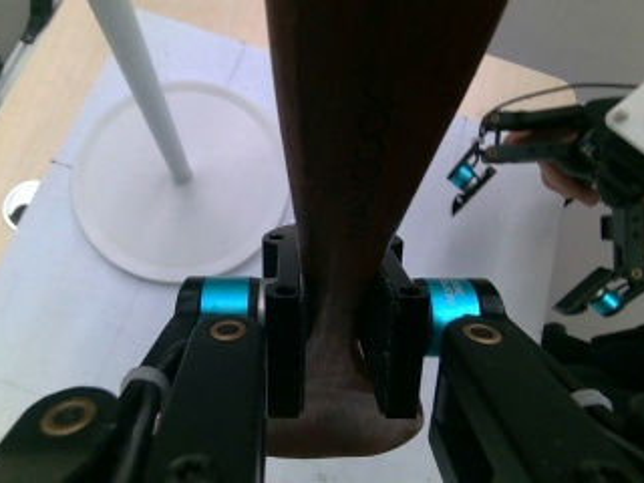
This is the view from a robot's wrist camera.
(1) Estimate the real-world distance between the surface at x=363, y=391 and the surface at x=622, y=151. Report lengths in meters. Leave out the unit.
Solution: 0.246
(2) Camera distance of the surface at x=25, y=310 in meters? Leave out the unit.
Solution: 0.370
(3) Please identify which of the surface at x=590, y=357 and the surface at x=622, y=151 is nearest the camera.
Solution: surface at x=622, y=151
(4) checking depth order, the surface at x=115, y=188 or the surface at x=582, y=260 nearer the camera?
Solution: surface at x=115, y=188
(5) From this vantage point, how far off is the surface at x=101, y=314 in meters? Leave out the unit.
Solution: 0.379
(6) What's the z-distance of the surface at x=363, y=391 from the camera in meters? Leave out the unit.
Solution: 0.129
